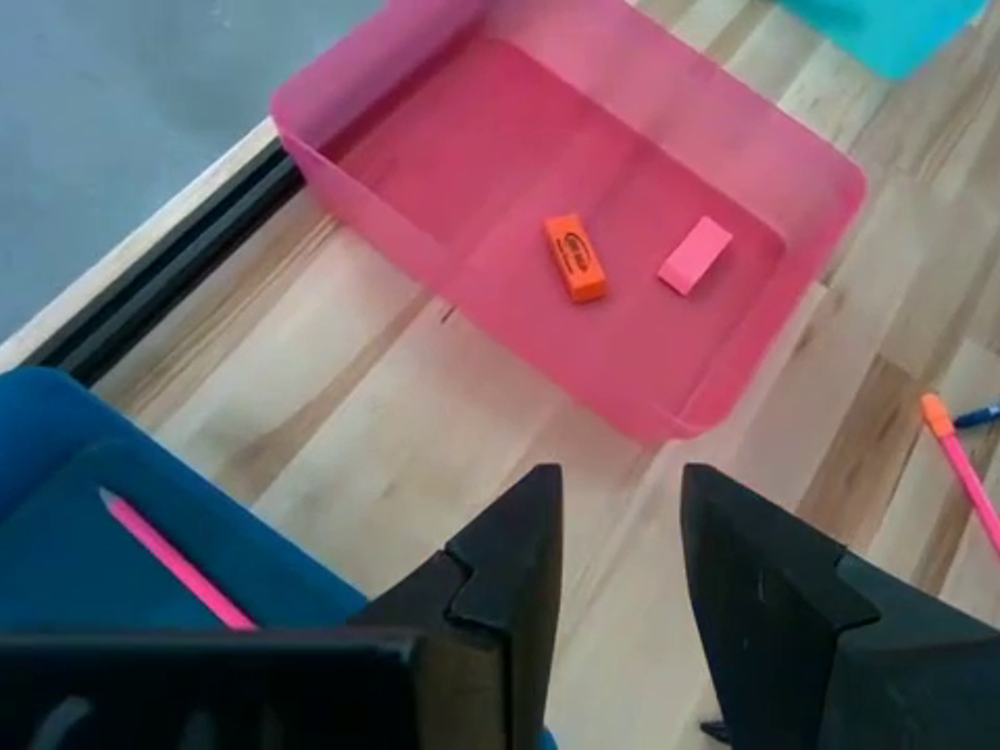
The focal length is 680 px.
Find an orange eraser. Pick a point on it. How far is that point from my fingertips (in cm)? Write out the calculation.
Where the fingertips would meet: at (634, 499), depth ~ 11.0 cm
Orange eraser: at (573, 248), depth ~ 37.5 cm
Ahead = object depth - fingertip depth = 37.5 - 11.0 = 26.5 cm
Right of the fingertips ~ -0.9 cm
Down from the fingertips ~ -9.2 cm
Total distance = sqrt(ahead**2 + right**2 + down**2) = sqrt(26.5**2 + (-0.9)**2 + (-9.2)**2) = 28.1 cm
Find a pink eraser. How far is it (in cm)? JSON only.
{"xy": [703, 246], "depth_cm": 39.3}
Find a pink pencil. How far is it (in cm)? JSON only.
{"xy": [934, 409], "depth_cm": 38.9}
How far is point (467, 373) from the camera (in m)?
0.350
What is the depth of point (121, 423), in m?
0.272
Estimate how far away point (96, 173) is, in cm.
127.0
